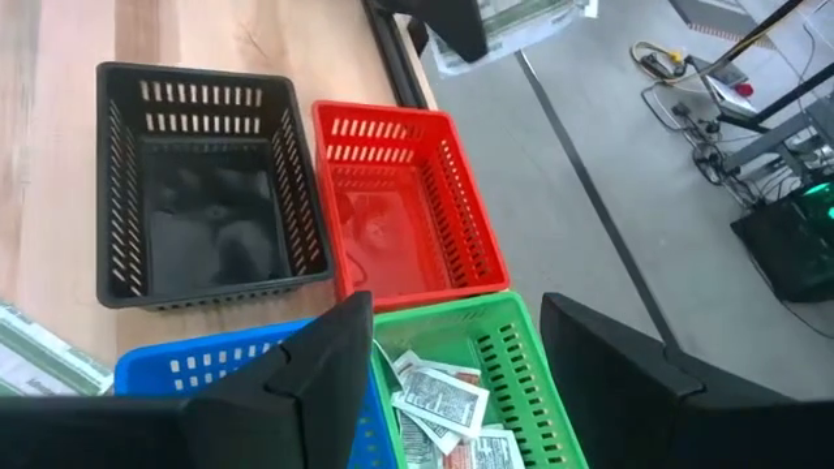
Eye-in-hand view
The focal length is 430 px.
Q: Is the target, the green bin @ column 502, row 365, left or right of where the fingers are?
A: right
Q: How far away along the pointing direction is the green bin @ column 502, row 365 from the gripper fingertips?
A: approx. 15cm
Q: Vertical offset of the green bin @ column 502, row 365 w.r.t. gripper axis, tool frame.
A: down: 13cm
